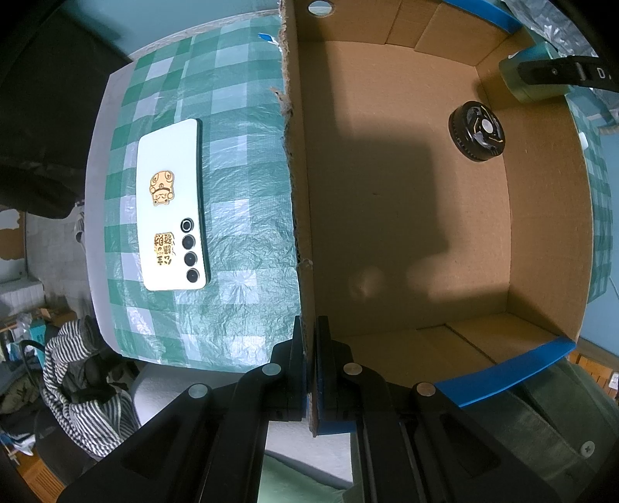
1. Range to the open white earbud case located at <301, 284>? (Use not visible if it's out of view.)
not visible
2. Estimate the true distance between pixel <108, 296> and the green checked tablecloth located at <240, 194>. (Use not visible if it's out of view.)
20.4 cm
